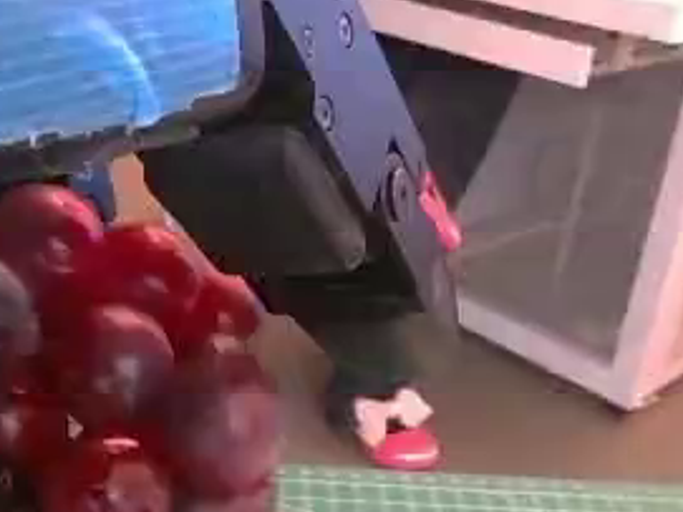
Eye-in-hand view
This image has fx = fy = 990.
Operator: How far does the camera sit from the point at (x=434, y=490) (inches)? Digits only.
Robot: 15.4
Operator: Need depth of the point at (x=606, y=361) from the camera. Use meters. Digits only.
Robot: 2.005
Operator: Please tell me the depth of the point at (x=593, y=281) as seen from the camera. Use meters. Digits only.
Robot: 1.986
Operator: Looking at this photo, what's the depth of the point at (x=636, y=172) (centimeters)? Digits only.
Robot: 186.2
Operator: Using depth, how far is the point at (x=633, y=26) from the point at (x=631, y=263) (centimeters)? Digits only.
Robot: 53.2
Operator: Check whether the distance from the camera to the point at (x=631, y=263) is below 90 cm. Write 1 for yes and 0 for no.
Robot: 0
